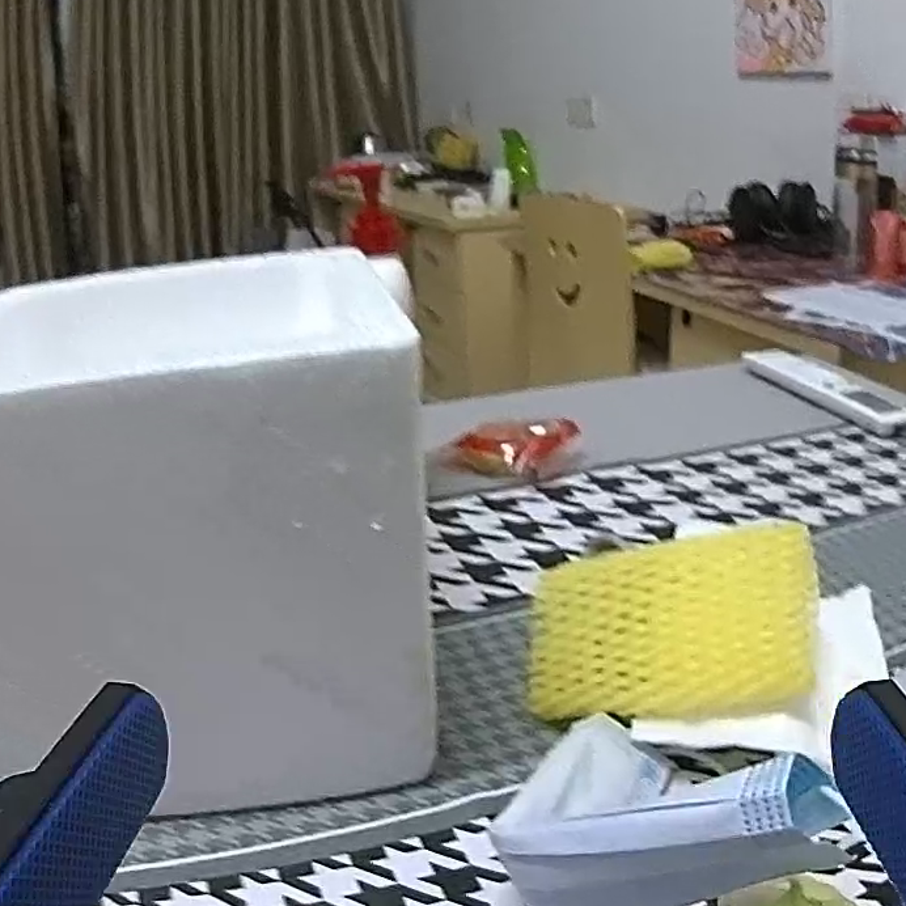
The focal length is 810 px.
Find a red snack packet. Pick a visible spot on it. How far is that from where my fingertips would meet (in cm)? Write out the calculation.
Where the fingertips would meet: pixel (496, 662), depth: about 13.1 cm
Red snack packet: pixel (502, 447), depth: about 51.6 cm
Ahead = object depth - fingertip depth = 51.6 - 13.1 = 38.5 cm
Right of the fingertips: about 0.3 cm
Down from the fingertips: about -3.8 cm
Distance = sqrt(ahead^2 + right^2 + down^2) = sqrt(38.5^2 + 0.3^2 + (-3.8)^2) = 38.7 cm
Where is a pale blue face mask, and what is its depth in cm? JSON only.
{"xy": [604, 843], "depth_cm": 18.2}
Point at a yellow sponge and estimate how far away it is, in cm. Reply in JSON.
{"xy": [690, 625], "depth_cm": 27.8}
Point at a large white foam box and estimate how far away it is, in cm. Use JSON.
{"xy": [160, 477], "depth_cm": 20.4}
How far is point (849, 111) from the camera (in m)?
1.401
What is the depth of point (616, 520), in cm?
46.1
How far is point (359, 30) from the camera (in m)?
3.519
